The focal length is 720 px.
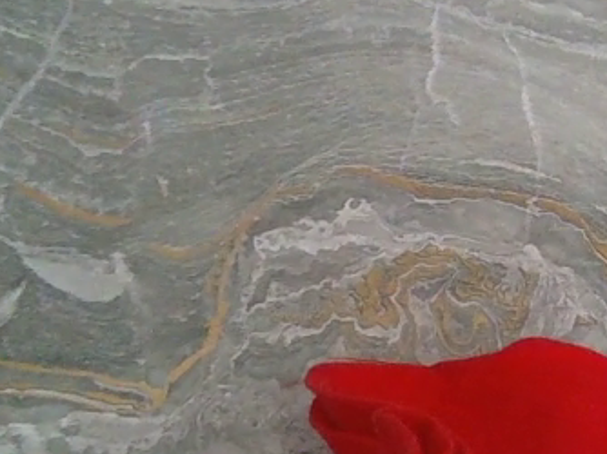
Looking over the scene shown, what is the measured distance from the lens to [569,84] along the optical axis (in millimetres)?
208

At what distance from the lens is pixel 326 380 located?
0.185 m

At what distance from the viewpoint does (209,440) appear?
7.32 inches

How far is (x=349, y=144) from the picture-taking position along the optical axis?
206 millimetres

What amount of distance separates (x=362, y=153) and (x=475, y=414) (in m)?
0.079

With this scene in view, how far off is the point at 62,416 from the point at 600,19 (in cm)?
19.1

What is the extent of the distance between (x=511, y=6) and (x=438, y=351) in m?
0.107

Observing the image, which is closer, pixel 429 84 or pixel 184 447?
pixel 184 447

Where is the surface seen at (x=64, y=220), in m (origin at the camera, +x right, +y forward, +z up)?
(-0.063, 0.204, 0.001)

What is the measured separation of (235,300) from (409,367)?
5.0cm

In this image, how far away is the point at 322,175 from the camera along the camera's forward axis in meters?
0.204

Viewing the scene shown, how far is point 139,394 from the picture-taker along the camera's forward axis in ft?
0.624

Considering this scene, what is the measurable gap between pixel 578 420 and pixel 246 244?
10.1cm

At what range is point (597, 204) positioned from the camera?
198 mm

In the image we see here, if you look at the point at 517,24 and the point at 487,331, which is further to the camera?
the point at 517,24

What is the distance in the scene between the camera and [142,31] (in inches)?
8.59

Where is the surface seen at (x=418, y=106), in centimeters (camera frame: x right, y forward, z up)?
(3.4, 20.8, 3.5)

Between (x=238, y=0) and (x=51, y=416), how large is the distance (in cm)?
12.6

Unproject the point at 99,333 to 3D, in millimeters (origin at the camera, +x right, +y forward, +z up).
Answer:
(-53, 195, -28)

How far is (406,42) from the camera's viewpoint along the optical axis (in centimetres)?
21.4
